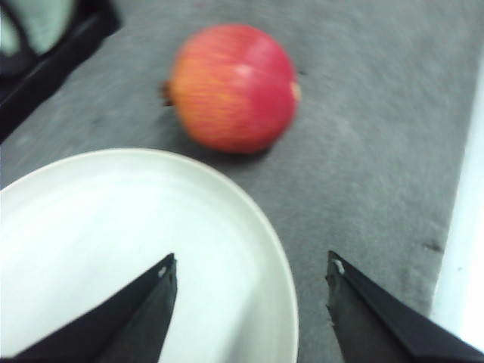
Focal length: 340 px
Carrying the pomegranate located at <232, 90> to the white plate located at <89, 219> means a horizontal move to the left in the frame.
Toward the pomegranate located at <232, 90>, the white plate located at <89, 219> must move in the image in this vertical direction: up.
